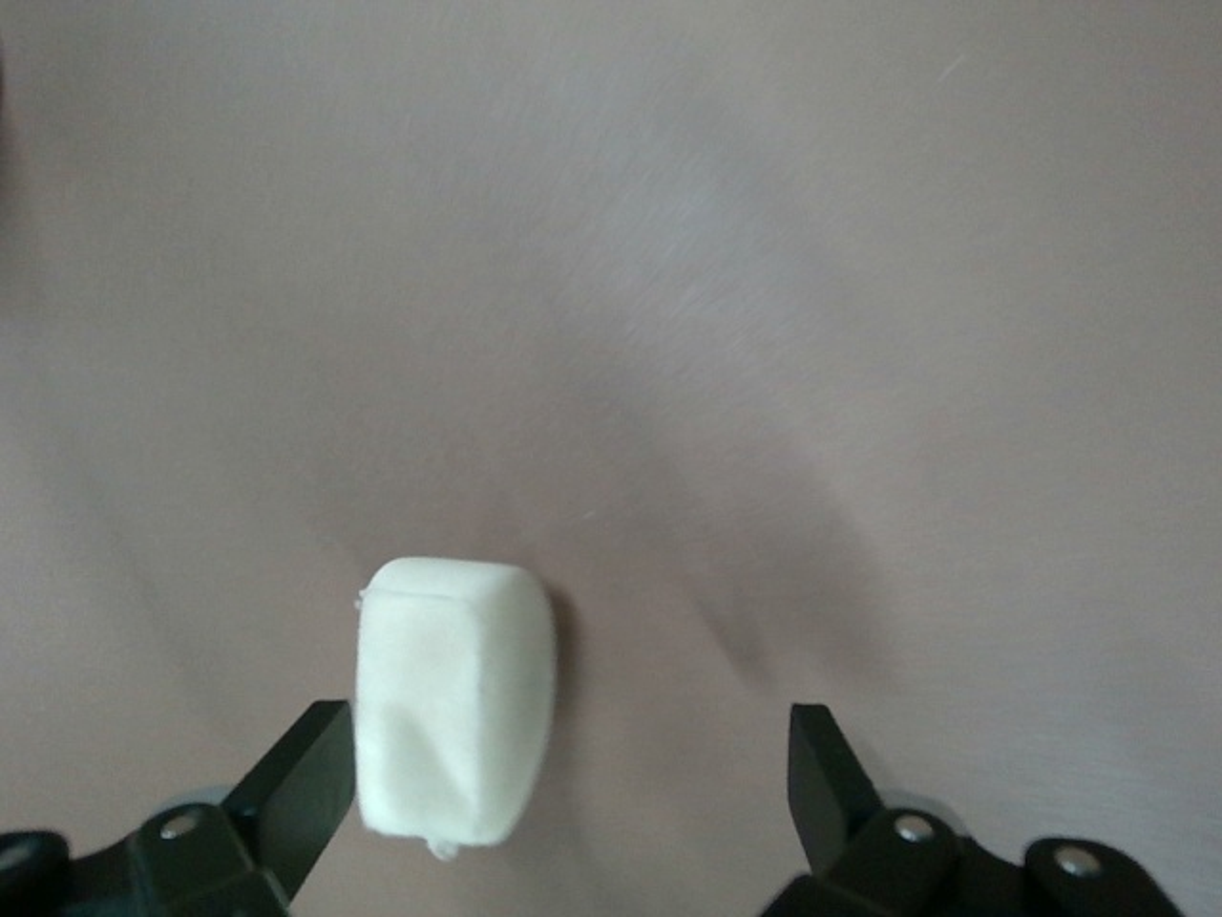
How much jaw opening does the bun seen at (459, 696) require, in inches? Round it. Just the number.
2
